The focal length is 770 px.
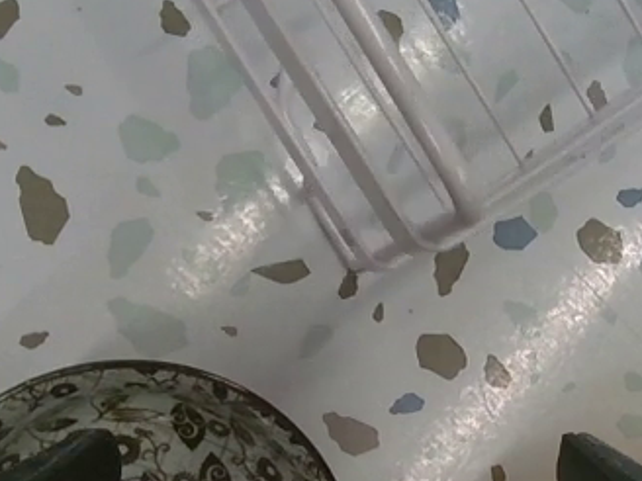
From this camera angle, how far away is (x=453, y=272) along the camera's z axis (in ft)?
0.859

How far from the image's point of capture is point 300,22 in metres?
0.264

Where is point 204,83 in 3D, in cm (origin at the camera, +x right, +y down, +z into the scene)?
(-3.7, -5.1, 25.9)

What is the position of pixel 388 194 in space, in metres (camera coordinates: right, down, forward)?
(0.023, -0.015, 0.262)

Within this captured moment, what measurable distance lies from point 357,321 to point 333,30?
0.323 ft

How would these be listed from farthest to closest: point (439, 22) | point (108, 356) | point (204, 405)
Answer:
point (439, 22) → point (108, 356) → point (204, 405)

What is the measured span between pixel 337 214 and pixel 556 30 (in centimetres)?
10.3

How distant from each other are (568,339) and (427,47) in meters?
0.113

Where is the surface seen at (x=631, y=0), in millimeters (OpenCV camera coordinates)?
(113, -87, 278)

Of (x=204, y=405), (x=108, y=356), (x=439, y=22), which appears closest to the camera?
(x=204, y=405)

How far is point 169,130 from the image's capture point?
25.7cm

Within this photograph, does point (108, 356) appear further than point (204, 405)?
Yes

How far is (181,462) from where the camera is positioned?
0.769 feet

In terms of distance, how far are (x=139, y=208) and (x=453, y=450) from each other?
13.3 cm

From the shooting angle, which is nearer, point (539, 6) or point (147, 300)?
point (147, 300)

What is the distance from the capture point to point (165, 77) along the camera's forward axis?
0.847ft

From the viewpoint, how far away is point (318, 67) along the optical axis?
26.4 centimetres

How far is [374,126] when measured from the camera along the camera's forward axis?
0.264 m

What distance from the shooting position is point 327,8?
0.266 m

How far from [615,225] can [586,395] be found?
0.062m

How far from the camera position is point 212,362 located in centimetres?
25.1

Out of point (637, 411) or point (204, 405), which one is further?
point (637, 411)

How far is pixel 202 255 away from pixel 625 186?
0.497 ft
